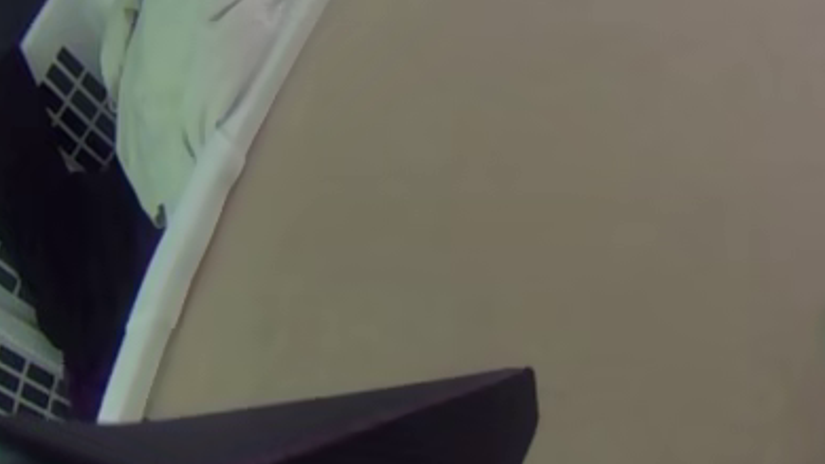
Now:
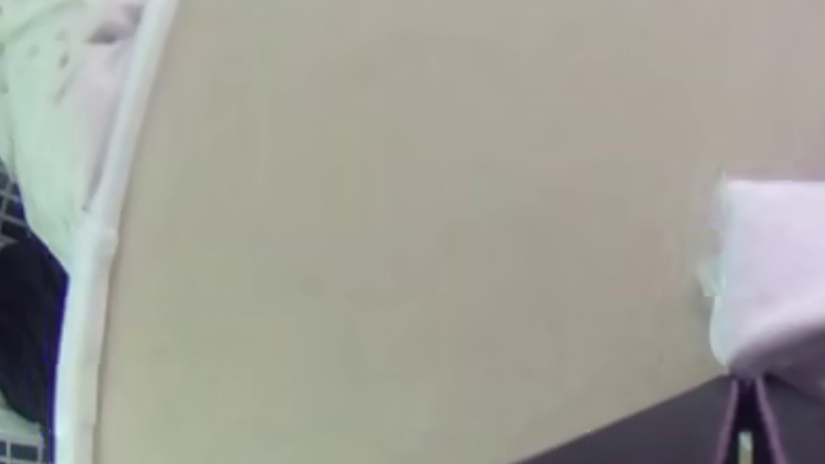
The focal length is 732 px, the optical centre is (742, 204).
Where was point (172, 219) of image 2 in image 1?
[306, 160]
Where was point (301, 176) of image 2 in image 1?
[456, 147]
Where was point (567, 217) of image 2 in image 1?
[717, 224]
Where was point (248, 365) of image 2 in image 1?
[365, 305]
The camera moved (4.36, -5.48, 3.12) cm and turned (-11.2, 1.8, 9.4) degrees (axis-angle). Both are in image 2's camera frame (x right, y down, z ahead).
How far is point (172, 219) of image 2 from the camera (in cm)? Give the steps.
Same point in image 1: (306, 160)
Lens distortion: too large to triangulate
Depth by eye ≈ 28.2 cm
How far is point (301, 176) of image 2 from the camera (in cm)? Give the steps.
Same point in image 1: (456, 147)
Lens distortion: too large to triangulate
Depth by eye ≈ 28.7 cm
